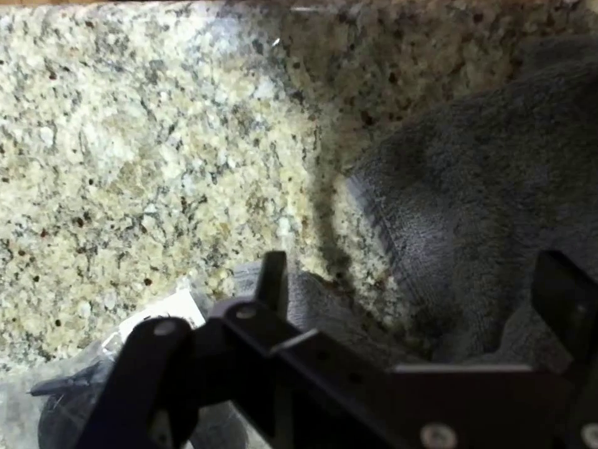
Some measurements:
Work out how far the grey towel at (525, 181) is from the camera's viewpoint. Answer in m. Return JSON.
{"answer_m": 0.229}
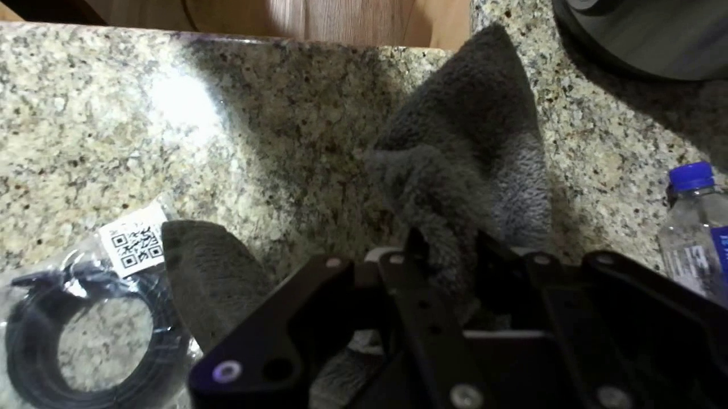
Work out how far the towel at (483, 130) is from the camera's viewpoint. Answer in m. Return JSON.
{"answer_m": 0.176}
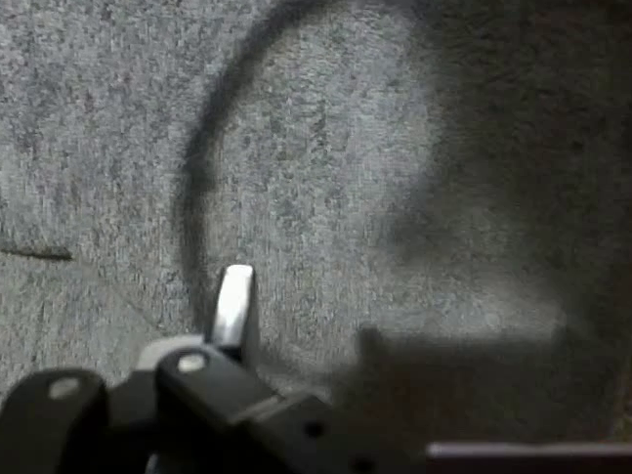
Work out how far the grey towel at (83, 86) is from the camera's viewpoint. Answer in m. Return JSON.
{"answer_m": 0.371}
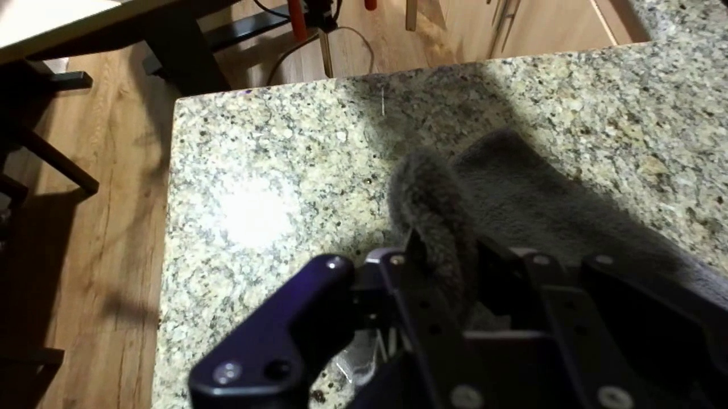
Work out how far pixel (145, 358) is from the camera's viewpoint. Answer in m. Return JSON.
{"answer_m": 1.164}
